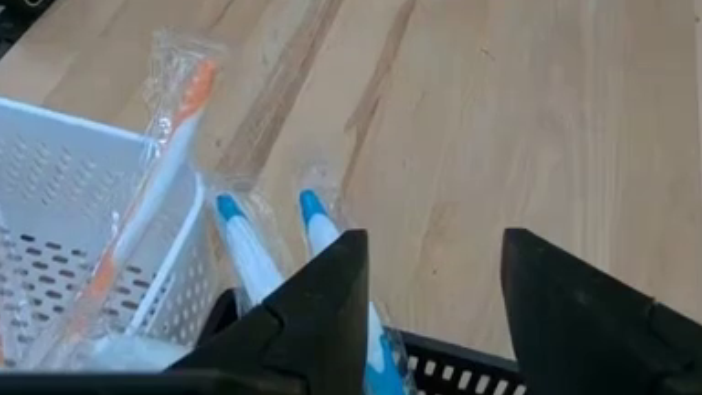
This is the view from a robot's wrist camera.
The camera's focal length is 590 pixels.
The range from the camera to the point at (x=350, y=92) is 35.1 cm.
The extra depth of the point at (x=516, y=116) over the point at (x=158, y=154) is 12.2 cm.
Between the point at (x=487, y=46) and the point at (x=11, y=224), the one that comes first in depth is the point at (x=11, y=224).
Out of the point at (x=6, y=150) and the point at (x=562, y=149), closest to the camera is the point at (x=6, y=150).
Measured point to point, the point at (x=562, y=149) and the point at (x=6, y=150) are 27.8 cm apart.
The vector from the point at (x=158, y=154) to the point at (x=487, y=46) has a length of 23.4 cm.
